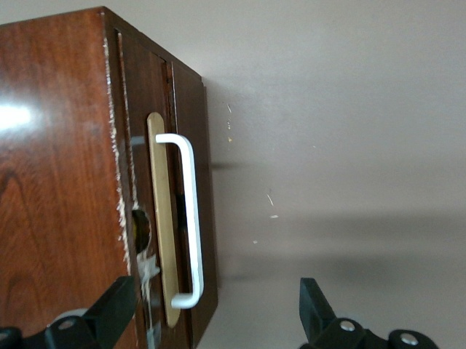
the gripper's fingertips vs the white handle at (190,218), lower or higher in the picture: lower
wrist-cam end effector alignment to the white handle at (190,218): left: 3.0 centimeters, up: 1.7 centimeters
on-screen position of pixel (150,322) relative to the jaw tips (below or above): below
